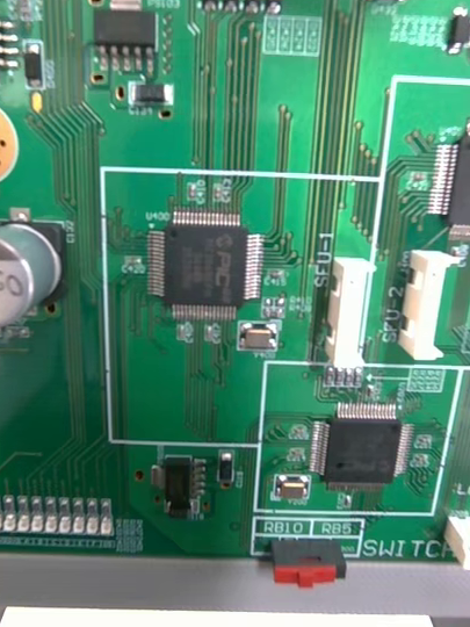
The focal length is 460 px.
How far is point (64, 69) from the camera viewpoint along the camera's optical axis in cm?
4.8

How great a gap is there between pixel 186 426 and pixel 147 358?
0.036ft

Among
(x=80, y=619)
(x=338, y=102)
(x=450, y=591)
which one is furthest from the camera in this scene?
(x=80, y=619)

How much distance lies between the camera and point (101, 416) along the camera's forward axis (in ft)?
0.201

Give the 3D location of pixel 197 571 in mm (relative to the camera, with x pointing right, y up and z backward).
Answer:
(-6, -39, -70)

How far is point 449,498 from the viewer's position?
67 millimetres

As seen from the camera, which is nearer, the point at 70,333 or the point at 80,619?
the point at 70,333

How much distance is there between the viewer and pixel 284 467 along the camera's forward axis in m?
0.065

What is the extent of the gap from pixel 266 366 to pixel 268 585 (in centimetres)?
3.7

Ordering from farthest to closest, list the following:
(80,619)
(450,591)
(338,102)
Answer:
(80,619), (450,591), (338,102)

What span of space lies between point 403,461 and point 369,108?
0.047 metres

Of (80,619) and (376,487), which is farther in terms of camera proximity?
(80,619)

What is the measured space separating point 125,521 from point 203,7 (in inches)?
2.65

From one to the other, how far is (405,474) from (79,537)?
0.048 metres

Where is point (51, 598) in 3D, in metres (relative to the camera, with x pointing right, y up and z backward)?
(-0.029, -0.044, -0.071)

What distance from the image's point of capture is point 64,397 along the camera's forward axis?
0.198 feet

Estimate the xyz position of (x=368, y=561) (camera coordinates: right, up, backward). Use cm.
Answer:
(2.0, -3.8, -7.1)

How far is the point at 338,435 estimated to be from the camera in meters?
0.062

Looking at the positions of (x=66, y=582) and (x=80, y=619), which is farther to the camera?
(x=80, y=619)

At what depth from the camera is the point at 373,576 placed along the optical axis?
0.071 metres

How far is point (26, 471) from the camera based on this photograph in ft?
0.209

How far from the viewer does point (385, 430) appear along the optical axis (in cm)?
6.2

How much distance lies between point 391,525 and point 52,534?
5.0cm
